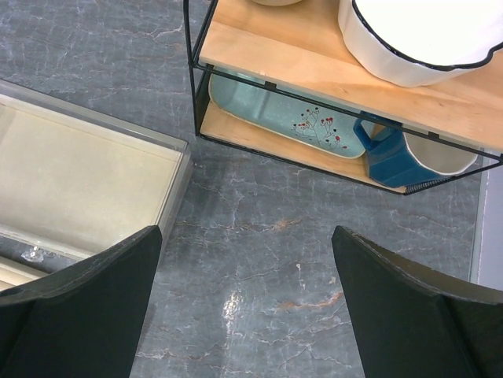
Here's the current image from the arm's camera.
Please state how far the teal plate near (320, 127) has to travel left/right, up/down and forward/back, in directions relative to the camera, to get to the tray near (88, 177). Give it in cm. Count left and down and forward as positive.
27.1, 6.8, -6.8

Getting the teal plate near (320, 127) to the blue mug means moving it which way on screen, right or left?
right

